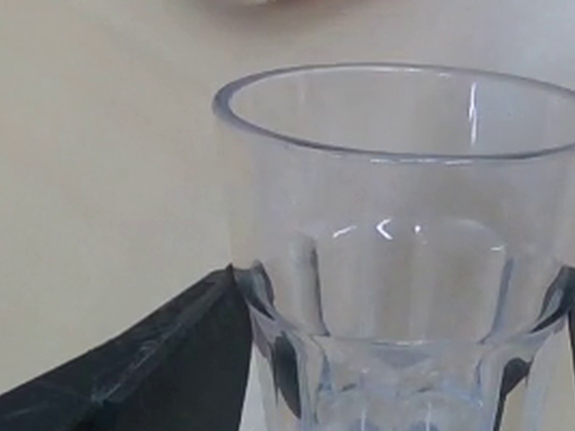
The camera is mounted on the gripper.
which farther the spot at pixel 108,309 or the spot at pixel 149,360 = spot at pixel 108,309
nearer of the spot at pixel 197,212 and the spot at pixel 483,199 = spot at pixel 483,199
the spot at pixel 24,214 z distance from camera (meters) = 0.283
